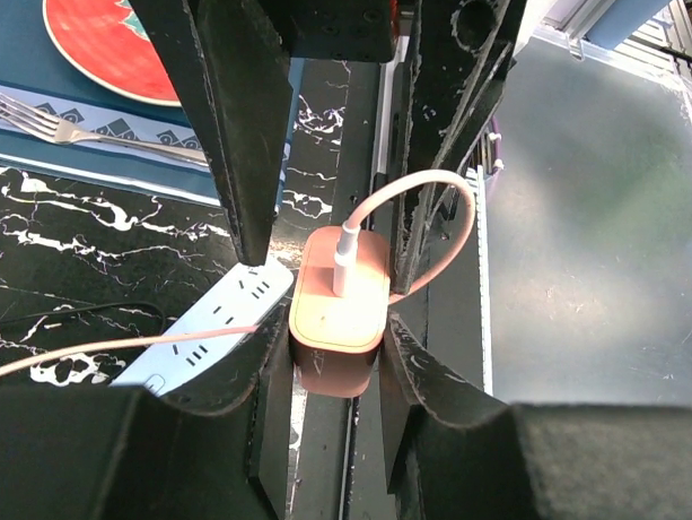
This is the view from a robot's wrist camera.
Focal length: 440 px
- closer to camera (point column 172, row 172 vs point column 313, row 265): point column 313, row 265
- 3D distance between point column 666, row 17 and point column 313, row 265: 101 cm
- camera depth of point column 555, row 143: 58 cm
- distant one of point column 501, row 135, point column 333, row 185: point column 501, row 135
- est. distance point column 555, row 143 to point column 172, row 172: 47 cm
